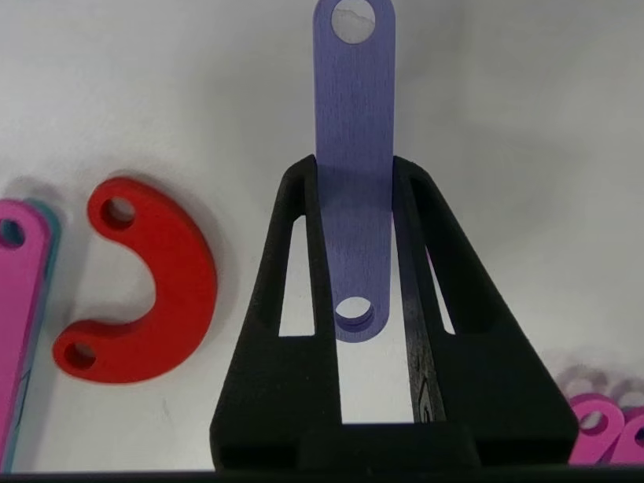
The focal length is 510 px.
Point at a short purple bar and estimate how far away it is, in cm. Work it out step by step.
Position in the image: (354, 153)
Edge pixels: (315, 160), (392, 160)
Span in the image = 392 − 315 = 77 px
Actual span ≈ 1.9 cm
Distance from the camera = focal length × actual span ÷ span in the image = 510 × 1.9 ÷ 77 = 12.6 cm
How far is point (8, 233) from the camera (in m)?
0.15
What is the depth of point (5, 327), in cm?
15.2
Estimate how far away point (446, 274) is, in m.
0.10
